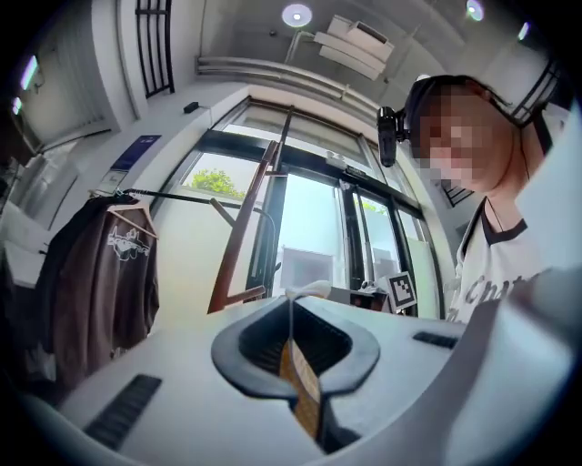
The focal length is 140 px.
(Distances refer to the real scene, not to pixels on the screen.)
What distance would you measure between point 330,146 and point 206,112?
200.2 centimetres

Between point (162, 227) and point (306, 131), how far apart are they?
266.3 cm

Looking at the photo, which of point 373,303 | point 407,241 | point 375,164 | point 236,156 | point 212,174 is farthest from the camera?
point 375,164

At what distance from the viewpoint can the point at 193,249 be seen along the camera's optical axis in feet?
2.917

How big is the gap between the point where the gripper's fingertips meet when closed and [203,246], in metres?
1.036

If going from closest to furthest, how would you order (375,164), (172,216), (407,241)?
(172,216), (407,241), (375,164)

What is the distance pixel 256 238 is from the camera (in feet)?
3.096

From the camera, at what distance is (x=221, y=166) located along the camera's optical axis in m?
1.301

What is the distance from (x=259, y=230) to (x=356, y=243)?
911 mm

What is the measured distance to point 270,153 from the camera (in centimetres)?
48.3

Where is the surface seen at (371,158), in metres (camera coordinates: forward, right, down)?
(2.228, 1.579, -1.355)

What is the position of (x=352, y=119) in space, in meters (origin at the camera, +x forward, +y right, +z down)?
(2.426, 1.420, -2.459)

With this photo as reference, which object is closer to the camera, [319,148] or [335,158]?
[335,158]

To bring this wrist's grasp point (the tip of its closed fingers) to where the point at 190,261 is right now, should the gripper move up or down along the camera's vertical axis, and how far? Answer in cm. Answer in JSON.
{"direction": "down", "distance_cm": 17.6}

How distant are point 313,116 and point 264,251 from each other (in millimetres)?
3178

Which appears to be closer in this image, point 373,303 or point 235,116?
point 373,303

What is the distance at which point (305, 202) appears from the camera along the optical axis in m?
1.322

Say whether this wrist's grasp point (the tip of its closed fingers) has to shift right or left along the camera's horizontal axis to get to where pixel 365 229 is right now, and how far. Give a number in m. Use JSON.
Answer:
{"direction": "right", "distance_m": 0.757}

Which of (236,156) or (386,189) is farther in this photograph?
(386,189)

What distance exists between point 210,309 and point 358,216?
59.76 inches

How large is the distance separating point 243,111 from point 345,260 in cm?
300.6

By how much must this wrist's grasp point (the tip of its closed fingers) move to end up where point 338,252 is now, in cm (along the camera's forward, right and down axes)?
(107.0, 43.8, 15.2)

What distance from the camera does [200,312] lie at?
731mm

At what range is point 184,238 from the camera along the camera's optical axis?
0.904m

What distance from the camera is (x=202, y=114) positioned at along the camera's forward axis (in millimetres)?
1084

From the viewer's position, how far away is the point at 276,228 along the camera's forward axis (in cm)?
109.8

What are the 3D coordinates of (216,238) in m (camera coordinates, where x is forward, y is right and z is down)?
(0.971, -0.544, 0.071)
